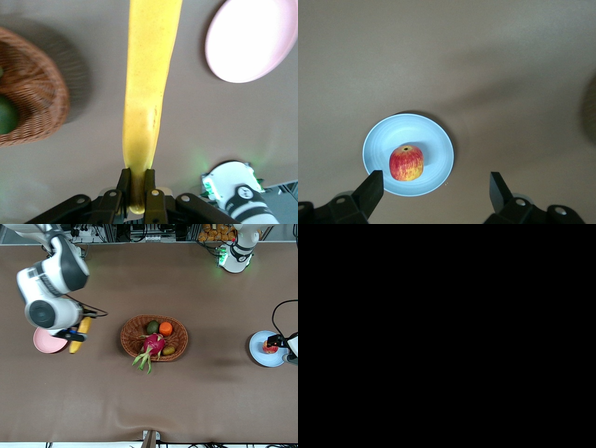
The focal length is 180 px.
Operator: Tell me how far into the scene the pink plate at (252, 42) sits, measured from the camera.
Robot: Approximately 15.5 inches.
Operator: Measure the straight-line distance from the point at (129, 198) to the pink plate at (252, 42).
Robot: I'd say 16.3 inches.
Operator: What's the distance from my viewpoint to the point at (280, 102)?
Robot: The depth is 20.2 inches.
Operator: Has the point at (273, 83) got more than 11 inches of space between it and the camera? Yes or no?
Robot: yes
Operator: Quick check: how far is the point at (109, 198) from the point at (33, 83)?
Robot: Approximately 14.0 inches.
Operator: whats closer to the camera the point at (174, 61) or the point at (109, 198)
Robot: That's the point at (109, 198).
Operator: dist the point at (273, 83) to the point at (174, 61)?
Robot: Just about 11.2 inches.
